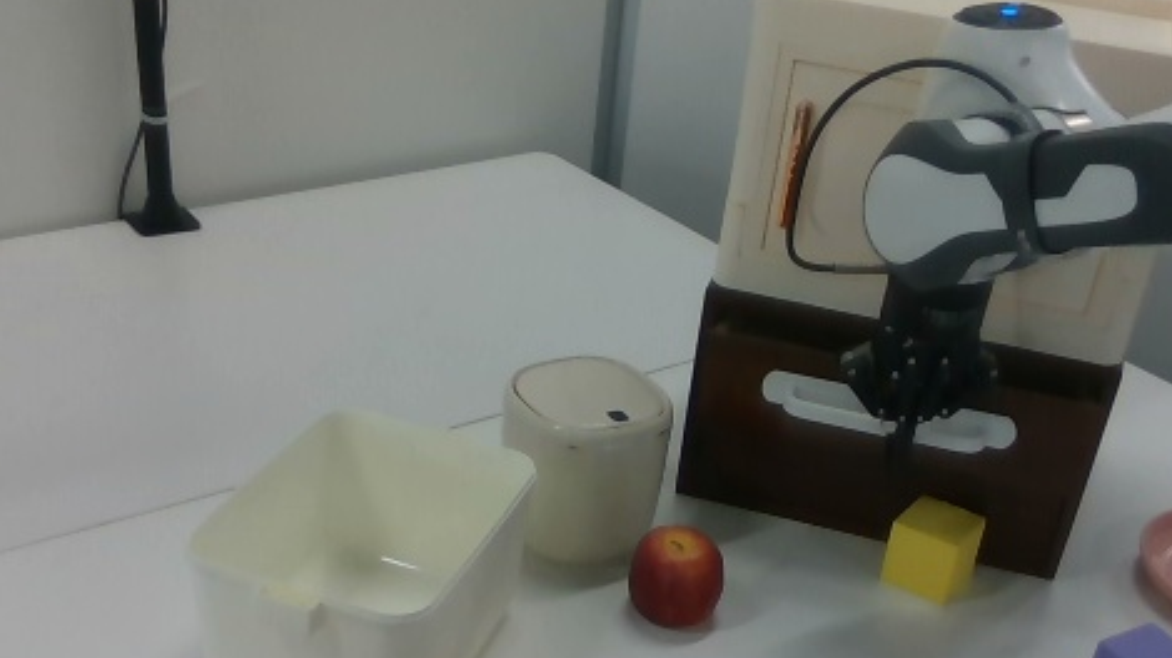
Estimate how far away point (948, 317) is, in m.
1.087
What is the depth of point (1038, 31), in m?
0.952
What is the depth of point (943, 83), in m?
0.987
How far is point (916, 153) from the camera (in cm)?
90.3
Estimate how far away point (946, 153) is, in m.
0.885
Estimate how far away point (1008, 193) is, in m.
0.844
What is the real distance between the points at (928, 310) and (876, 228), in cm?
16.8
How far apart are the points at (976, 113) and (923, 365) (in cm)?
21.9
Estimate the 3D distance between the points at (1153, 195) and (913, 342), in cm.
36.9
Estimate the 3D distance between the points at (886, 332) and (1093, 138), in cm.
33.9
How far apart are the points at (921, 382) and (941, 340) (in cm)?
6.4
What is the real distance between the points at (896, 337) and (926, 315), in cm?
4.2
